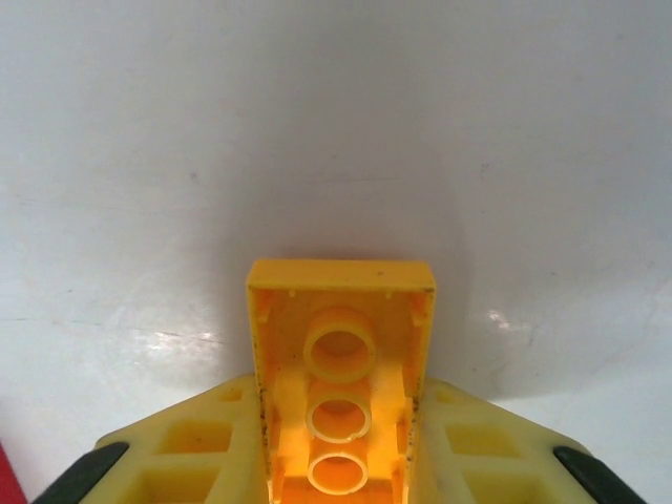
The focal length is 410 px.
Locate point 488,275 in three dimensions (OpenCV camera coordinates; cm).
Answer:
(3.1, 0.5, 8.2)

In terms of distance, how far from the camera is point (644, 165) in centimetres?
7.3

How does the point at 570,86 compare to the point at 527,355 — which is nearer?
the point at 570,86

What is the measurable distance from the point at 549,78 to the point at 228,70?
53 mm

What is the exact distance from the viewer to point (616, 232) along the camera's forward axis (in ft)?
0.256

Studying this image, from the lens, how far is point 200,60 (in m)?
0.068

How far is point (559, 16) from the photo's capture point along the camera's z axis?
0.210ft

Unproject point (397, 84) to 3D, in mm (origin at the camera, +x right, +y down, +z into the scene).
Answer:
(11, -28, 69)

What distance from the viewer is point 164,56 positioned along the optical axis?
0.222 feet

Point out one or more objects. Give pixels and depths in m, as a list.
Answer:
- yellow brick [341,315]: 0.073 m

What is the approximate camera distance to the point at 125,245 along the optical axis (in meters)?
0.082

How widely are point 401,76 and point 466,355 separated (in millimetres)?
59

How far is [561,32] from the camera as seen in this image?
0.213 feet

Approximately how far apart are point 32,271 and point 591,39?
0.112 meters

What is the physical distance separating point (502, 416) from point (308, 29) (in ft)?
0.241

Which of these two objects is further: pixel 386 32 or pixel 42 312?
pixel 42 312

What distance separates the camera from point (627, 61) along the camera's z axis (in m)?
0.066
